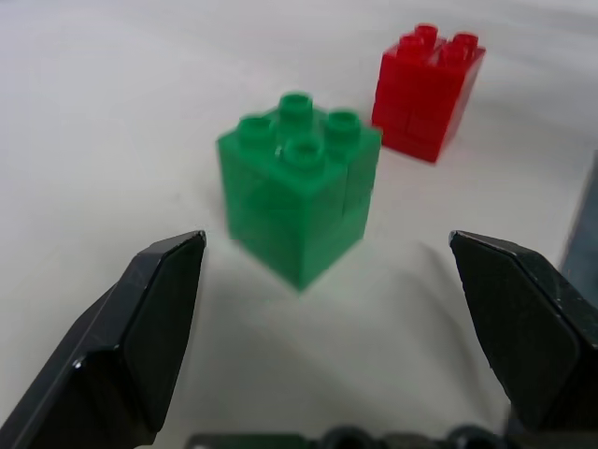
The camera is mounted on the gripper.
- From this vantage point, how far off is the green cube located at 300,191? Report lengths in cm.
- 9 centimeters.
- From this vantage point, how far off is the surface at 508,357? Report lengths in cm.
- 7 centimeters.
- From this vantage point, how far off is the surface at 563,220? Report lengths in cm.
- 13 centimeters.
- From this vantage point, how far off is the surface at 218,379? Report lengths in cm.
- 9 centimeters.
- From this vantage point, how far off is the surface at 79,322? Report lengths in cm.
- 6 centimeters.
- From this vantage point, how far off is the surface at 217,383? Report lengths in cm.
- 9 centimeters.
